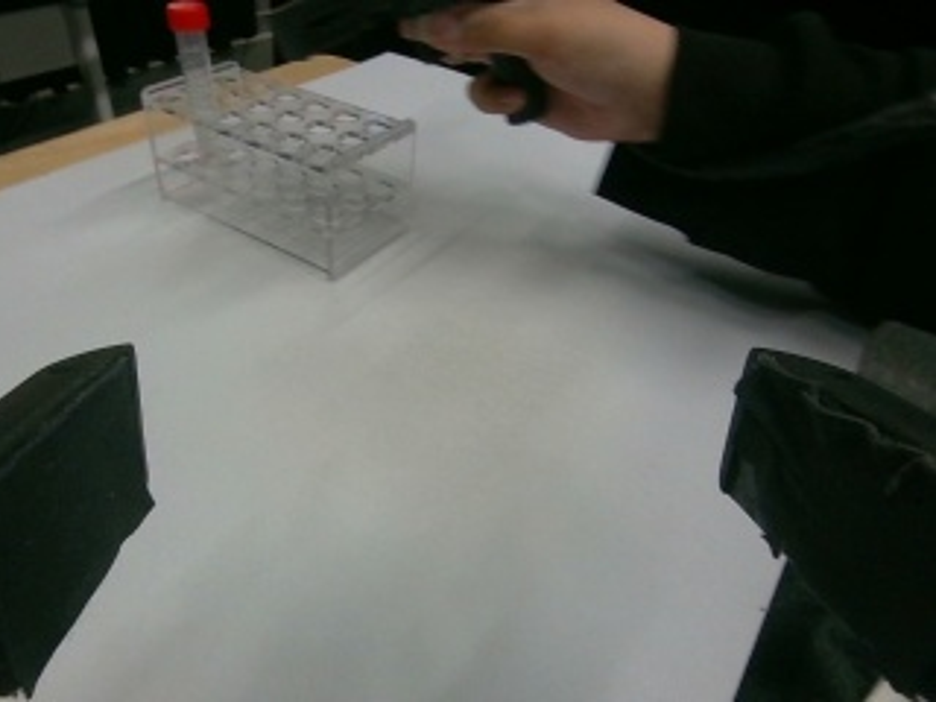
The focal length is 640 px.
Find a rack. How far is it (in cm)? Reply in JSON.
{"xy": [296, 162], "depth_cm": 34.0}
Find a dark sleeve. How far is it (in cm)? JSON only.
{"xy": [808, 162], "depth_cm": 30.1}
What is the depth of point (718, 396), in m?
0.314
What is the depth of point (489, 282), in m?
0.381
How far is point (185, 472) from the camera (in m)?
0.270
